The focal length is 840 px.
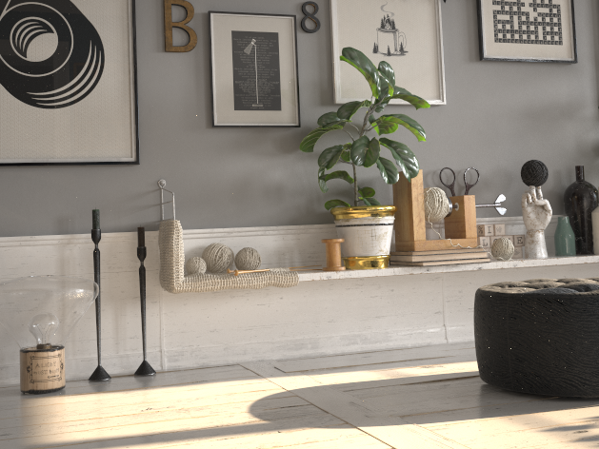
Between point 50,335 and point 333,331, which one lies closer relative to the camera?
point 50,335

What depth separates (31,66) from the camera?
11.5 ft

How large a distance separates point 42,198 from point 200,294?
0.79 metres

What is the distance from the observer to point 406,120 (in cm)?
367

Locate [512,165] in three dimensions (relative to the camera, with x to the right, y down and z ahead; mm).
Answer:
(1089, -304, 4271)

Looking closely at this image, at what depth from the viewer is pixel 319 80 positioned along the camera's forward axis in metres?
3.94

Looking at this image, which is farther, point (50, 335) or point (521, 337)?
point (50, 335)

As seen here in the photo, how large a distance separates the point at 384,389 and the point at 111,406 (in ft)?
3.09

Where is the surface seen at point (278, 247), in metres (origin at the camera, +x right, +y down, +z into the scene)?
(-0.10, 0.10, 3.86)

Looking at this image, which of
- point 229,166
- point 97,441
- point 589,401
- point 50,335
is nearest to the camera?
point 97,441

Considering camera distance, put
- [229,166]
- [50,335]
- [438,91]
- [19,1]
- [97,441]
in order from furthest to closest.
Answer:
[438,91] → [229,166] → [19,1] → [50,335] → [97,441]

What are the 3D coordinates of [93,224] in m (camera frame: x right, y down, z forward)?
(-0.84, 0.00, 3.47)

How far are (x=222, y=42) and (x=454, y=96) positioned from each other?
1.21m

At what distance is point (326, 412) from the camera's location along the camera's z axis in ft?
8.79

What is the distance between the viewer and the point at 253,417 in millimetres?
2655

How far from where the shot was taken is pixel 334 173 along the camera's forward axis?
371cm

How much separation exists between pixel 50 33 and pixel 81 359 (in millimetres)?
1373

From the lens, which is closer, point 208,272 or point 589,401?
point 589,401

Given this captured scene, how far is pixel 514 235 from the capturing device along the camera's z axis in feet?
13.6

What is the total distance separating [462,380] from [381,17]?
1.83 metres

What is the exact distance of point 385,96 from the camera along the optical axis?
369cm

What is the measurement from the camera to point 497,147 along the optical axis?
424 cm

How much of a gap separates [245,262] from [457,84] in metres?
1.45
